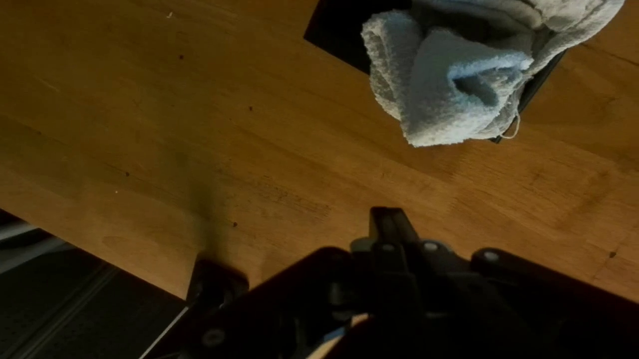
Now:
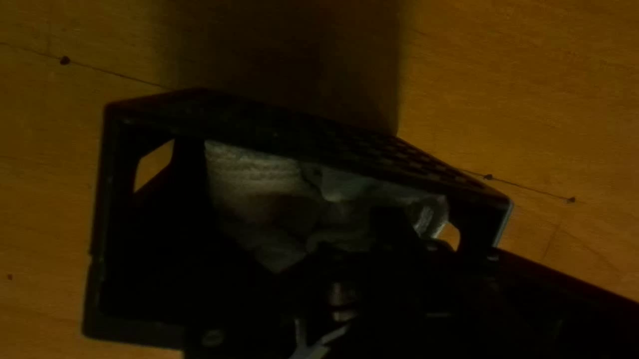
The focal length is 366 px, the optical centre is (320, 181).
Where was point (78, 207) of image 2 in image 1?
[305, 60]
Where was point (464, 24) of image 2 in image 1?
out of view
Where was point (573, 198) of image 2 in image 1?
out of view
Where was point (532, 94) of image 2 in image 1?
out of view
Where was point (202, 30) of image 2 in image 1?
out of view
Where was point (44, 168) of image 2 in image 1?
[289, 28]
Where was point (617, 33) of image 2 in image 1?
out of view
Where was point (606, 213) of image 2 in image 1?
out of view
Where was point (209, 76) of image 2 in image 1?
out of view
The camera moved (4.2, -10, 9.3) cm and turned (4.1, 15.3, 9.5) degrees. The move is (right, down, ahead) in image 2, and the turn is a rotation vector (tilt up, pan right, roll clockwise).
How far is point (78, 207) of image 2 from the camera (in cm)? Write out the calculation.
In image 1: (305, 60)
Lens distortion: small
Corrected for the turn = (305, 60) rotated by (-4.1, -15.3, -9.5) degrees = (187, 95)
Shift in y = 95 - 207 = -112 px
Pixels from centre = 95 - 181 = -86 px
Depth = (focal length × move down - pixels from centre × move ahead) / shift = (366 × (-10) - (-86) × 9.3) / (-112) = (-3660 - (-799.8)) / (-112) = -2860.2 / (-112) = 25.5 cm
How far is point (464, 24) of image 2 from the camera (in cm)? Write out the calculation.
In image 1: out of view, so can't triangulate
Depth by eye ≈ 23.3 cm
